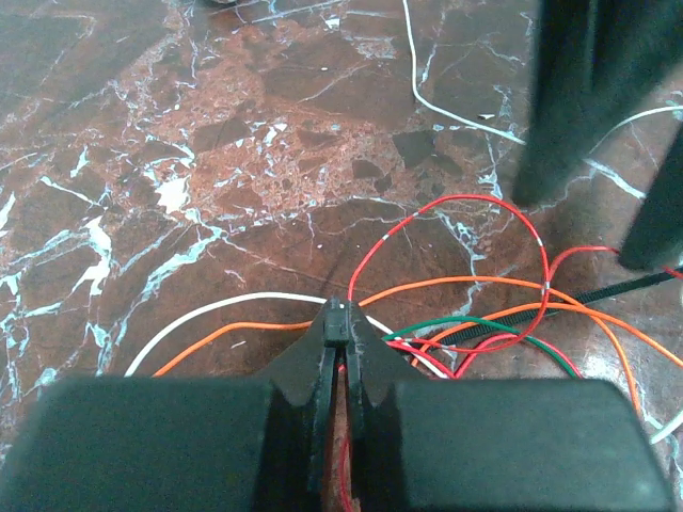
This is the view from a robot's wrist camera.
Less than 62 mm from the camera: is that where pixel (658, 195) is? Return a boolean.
false
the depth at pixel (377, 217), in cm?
20.2 cm
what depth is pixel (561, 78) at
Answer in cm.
13.4 cm
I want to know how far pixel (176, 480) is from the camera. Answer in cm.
2.9 cm
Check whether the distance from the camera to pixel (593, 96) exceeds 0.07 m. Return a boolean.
true
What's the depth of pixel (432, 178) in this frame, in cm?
21.5 cm
